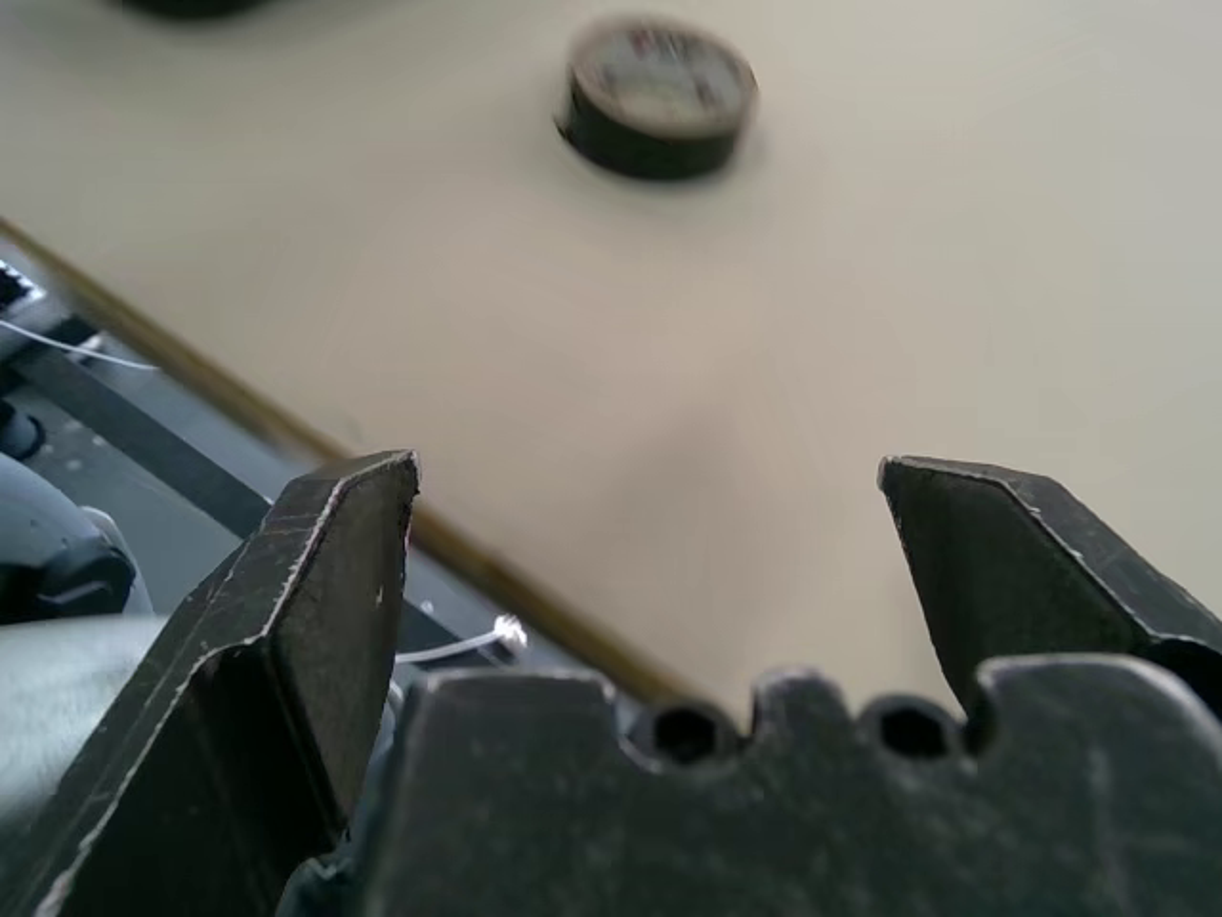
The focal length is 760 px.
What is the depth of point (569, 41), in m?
0.234
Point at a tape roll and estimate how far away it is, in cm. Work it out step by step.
Location: (653, 96)
Endpoints: (567, 78), (746, 123)
Size in the image = sqrt((746 - 567)**2 + (123 - 78)**2) = 185 px
Physical size ~ 5.0 cm
Distance = focal length * physical size / size in the image = 760 * 5.0 / 185 = 20.5 cm
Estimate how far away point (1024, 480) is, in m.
0.078
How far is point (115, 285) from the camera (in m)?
0.161
